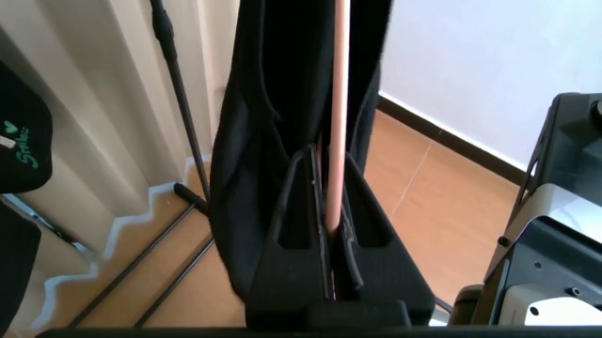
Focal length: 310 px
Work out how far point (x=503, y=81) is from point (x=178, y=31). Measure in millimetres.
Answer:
1209 mm.
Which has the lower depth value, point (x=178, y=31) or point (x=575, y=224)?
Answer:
Point (x=575, y=224).
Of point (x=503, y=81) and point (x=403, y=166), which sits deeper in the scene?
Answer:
Point (x=403, y=166).
